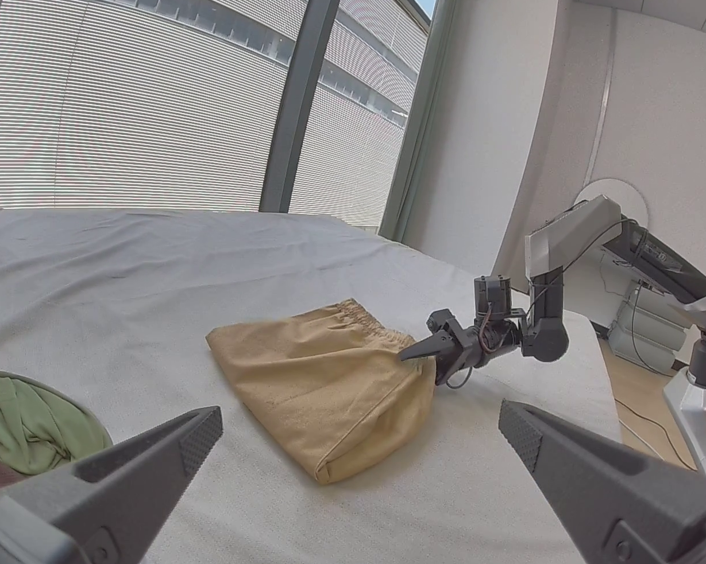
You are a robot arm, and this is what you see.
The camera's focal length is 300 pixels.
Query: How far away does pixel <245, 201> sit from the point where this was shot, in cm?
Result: About 146.6 cm.
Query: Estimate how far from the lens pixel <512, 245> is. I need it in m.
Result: About 2.211 m.
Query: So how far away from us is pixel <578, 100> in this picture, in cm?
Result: About 195.9 cm.
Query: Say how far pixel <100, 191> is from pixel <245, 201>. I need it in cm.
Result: About 71.2 cm.
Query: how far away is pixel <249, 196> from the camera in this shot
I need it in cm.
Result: About 148.1 cm.
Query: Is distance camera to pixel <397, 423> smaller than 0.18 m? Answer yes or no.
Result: No.
